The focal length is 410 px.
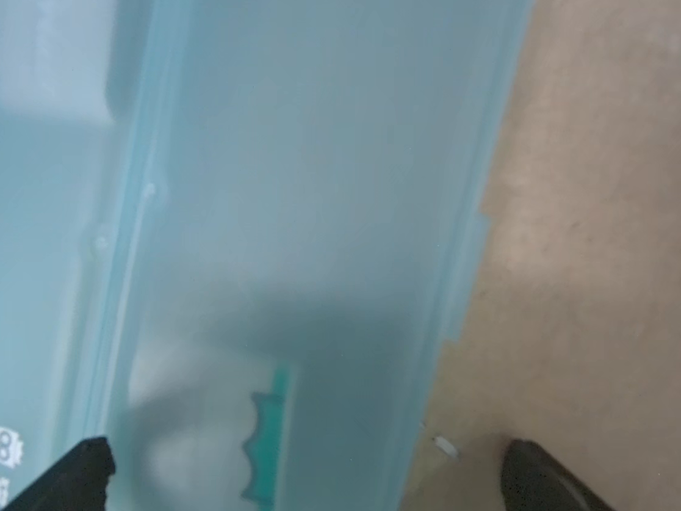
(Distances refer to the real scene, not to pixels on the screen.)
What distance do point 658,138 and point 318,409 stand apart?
9.3 cm

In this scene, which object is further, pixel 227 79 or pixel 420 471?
pixel 420 471

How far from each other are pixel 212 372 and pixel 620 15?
0.117 metres

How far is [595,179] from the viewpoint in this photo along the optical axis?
9.6cm

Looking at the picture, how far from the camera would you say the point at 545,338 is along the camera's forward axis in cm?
10.1

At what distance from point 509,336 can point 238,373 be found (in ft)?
0.210

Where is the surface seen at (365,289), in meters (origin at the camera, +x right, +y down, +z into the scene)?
(0.005, 0.007, 0.088)

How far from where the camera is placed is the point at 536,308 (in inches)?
3.95

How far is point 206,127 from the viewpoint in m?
0.088

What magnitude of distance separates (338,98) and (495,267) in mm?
52

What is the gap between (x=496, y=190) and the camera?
0.099 meters

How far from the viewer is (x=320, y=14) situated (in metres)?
0.083

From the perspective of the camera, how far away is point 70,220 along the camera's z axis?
95 millimetres

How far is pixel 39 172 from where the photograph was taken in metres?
0.095

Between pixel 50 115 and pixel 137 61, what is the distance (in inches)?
1.01

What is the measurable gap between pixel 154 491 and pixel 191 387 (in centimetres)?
2.7

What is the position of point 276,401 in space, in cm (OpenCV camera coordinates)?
(-1.5, 3.0, 9.3)

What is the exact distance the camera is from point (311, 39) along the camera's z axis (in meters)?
0.084

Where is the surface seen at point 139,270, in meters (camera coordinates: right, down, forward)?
(-0.047, 0.003, 0.093)
